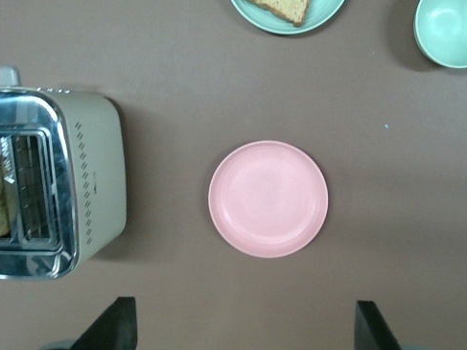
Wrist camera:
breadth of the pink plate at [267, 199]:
20 cm
